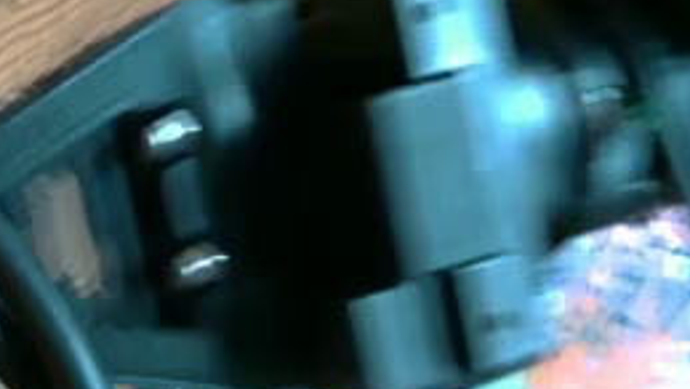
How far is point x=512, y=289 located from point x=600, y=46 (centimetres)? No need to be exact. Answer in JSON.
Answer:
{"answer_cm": 6}
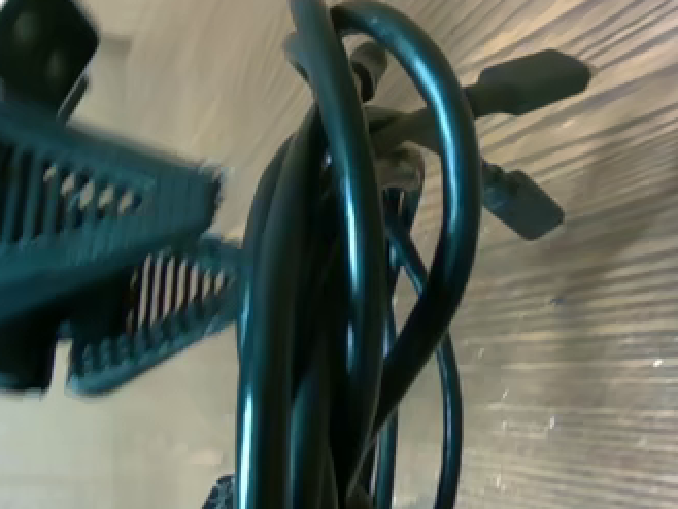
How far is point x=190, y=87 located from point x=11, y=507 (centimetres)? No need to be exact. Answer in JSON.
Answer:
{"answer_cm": 57}
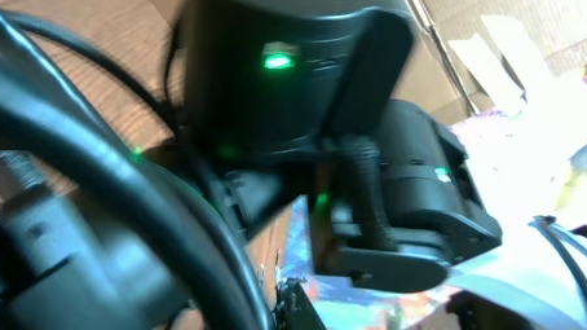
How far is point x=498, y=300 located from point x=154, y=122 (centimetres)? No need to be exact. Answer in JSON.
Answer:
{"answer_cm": 57}
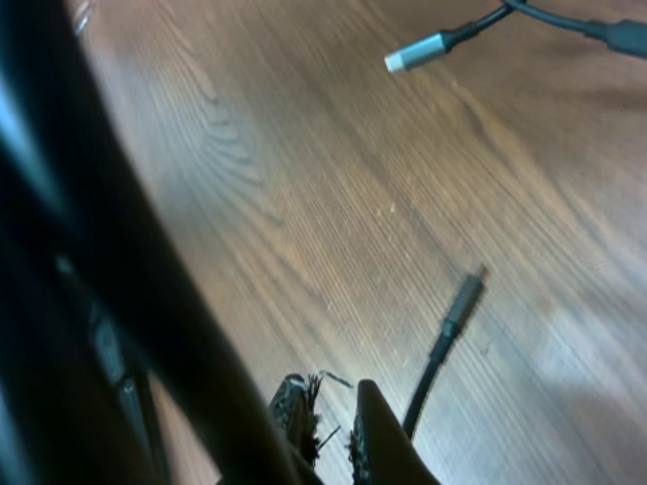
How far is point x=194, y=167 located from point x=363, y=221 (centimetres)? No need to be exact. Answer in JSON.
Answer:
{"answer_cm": 22}
